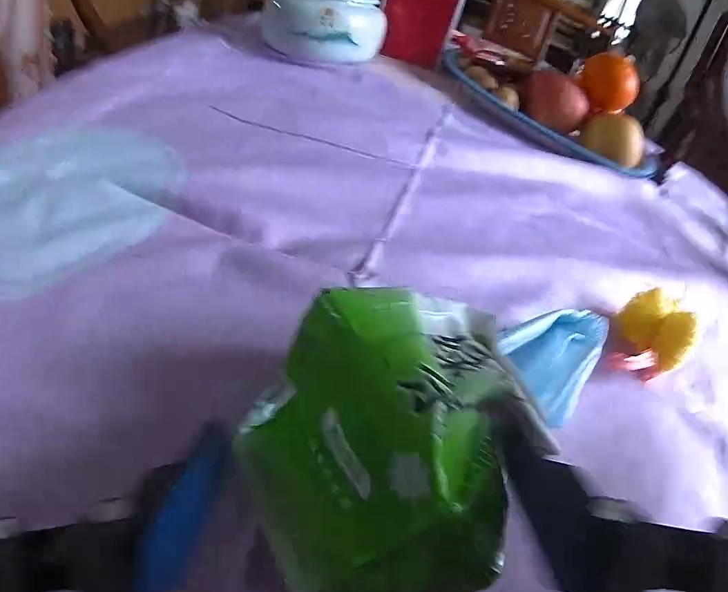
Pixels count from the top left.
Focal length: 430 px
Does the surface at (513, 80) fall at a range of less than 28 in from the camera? yes
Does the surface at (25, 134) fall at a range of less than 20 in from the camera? yes
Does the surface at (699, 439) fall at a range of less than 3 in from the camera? no
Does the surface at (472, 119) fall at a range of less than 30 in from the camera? yes
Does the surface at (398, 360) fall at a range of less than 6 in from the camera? yes
